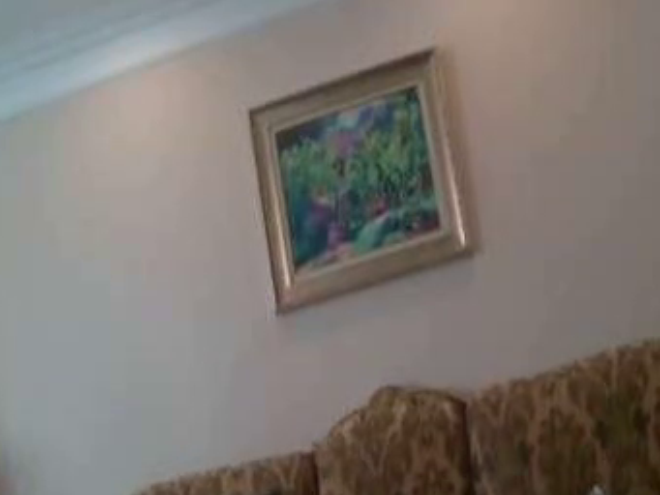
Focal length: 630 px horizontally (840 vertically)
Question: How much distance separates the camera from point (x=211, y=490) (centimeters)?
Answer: It's roughly 220.2 cm from the lens.

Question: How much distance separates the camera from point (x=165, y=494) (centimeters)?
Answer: It's roughly 225.7 cm from the lens.

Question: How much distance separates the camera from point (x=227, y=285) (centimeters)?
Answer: It's roughly 264.8 cm from the lens.

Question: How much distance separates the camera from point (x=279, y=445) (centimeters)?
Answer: It's roughly 249.4 cm from the lens.

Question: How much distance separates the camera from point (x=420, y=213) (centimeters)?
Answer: It's roughly 252.9 cm from the lens.

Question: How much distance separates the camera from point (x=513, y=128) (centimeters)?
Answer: It's roughly 248.3 cm from the lens.

